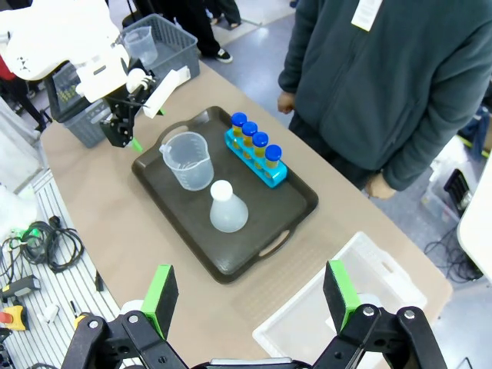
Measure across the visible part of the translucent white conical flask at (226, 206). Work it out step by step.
Actual size ≈ 7.4 cm
Edges: (211, 206), (246, 206)
Apparent size = 246 − 211 = 35 px
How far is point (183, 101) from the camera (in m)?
0.783
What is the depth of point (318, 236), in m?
0.592
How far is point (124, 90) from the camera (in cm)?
36.0
